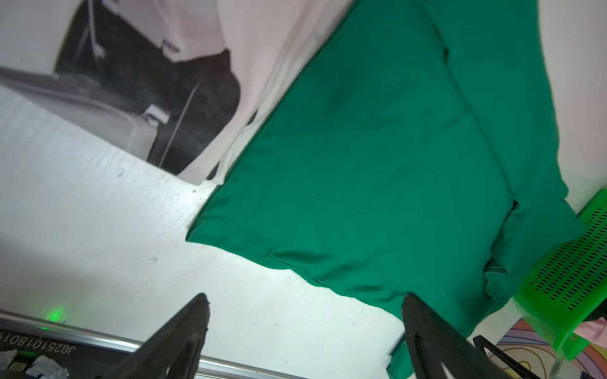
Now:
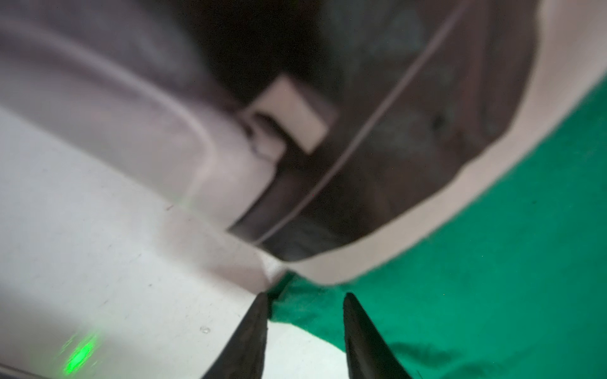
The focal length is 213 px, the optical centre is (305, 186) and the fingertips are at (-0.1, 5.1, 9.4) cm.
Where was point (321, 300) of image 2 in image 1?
[225, 224]
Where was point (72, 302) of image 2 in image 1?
[57, 247]
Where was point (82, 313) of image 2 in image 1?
[65, 256]
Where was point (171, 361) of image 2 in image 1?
[131, 289]
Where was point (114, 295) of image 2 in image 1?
[87, 239]
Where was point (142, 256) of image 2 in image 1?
[104, 208]
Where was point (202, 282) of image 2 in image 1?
[147, 222]
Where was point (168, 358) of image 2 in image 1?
[129, 288]
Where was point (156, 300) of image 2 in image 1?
[117, 240]
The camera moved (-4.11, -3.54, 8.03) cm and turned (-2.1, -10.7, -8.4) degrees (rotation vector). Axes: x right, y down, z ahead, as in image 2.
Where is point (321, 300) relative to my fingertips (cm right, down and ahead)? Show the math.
In image 1: (225, 224)
Lens distortion: small
Without the rotation = (225, 224) rotated by (2.1, 10.7, 8.4) degrees = (264, 206)
Shift in y = 206 - 300 = -94 px
Pixels from centre = 206 - 186 = 20 px
Depth = (focal length · move down - pixels from centre · move ahead) / shift = (213 · (-3.54) - 20 · 8.03) / (-94) = (-754.02 - 160.6) / (-94) = -914.62 / (-94) = 9.7 cm
Right of the camera ≈ 0.7 cm
Down from the camera ≈ 4.9 cm
From the fingertips = (right, down, depth) - fingertips = (0.7, 4.9, 9.7) - (-0.1, 5.1, 9.4) = (0.8, -0.2, 0.3) cm
Would the fingertips close on that exact spot? yes
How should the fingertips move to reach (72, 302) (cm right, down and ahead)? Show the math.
In image 1: (57, 247)
Lens distortion: small
Without the rotation = (57, 247) rotated by (2.1, 10.7, 8.4) degrees = (131, 201)
Shift in y = 201 - 302 = -101 px
Pixels from centre = 201 - 186 = 15 px
Depth = (focal length · move down - pixels from centre · move ahead) / shift = (213 · (-3.54) - 15 · 8.03) / (-101) = (-754.02 - 120.45) / (-101) = -874.47 / (-101) = 8.7 cm
Right of the camera ≈ -9.6 cm
Down from the camera ≈ 4.4 cm
From the fingertips = (right, down, depth) - fingertips = (-9.6, 4.4, 8.7) - (-0.1, 5.1, 9.4) = (-9.5, -0.7, -0.7) cm
Would the fingertips close on that exact spot? no
